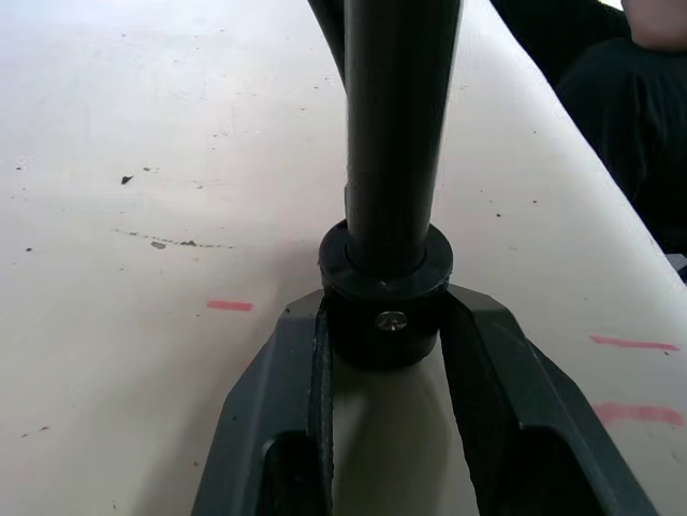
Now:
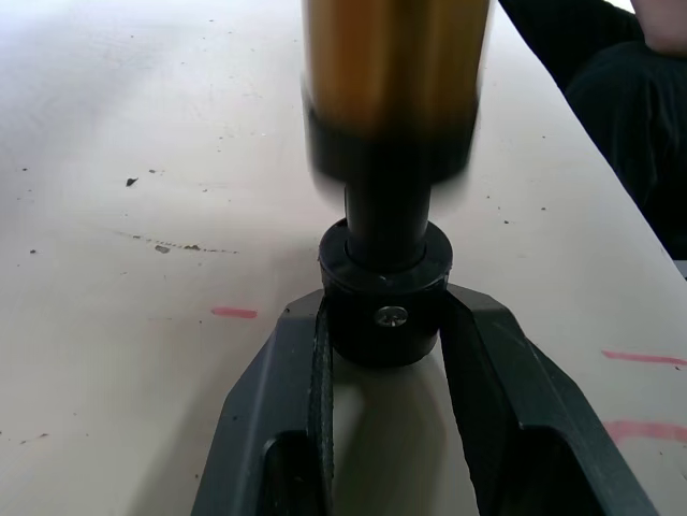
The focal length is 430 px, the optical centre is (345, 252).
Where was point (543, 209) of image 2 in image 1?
[535, 202]
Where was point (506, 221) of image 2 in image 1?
[498, 215]
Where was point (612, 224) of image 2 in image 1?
[602, 215]
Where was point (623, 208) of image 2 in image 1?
[612, 200]
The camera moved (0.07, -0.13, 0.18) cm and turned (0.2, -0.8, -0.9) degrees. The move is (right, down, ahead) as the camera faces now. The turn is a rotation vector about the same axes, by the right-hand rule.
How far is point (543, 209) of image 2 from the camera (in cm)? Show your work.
In image 1: (535, 202)
Lens distortion: small
Without the rotation = (535, 202) rotated by (-0.2, 0.8, 0.9) degrees = (543, 206)
Shift in y = 206 - 209 = -3 px, too small to triangulate
Depth by eye ~ 14.9 cm
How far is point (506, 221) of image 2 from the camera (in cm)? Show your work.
In image 1: (498, 215)
Lens distortion: small
Without the rotation = (498, 215) rotated by (-0.2, 0.8, 0.9) degrees = (505, 219)
Shift in y = 219 - 221 = -2 px, too small to triangulate
Depth by eye ~ 14.1 cm
